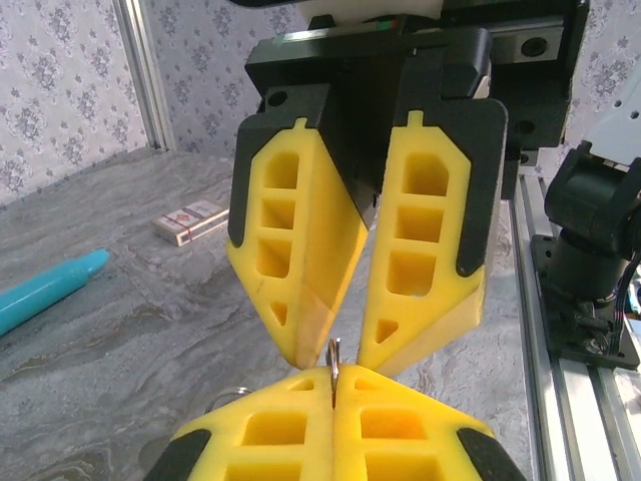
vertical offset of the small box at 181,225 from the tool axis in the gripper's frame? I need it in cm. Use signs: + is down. 12.5
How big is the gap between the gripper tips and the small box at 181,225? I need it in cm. 44.7
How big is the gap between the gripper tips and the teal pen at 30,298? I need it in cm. 40.3
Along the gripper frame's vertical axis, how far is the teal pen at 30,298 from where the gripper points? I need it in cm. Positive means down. 14.0
